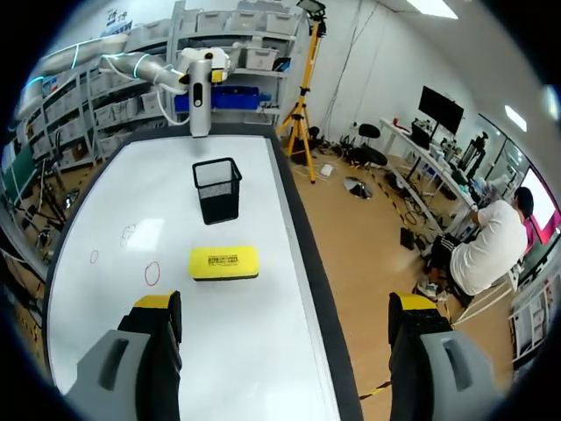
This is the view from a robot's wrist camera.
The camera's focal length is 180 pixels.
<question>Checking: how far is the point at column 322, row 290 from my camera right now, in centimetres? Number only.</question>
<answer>28.9</answer>
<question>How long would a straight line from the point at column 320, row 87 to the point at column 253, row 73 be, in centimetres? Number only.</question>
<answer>104.7</answer>
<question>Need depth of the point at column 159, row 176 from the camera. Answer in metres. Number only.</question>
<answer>0.401</answer>
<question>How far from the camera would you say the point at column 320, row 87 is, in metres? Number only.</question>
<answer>1.987</answer>
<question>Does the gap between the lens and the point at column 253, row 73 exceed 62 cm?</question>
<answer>yes</answer>
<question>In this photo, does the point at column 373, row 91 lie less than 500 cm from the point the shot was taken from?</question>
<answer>yes</answer>
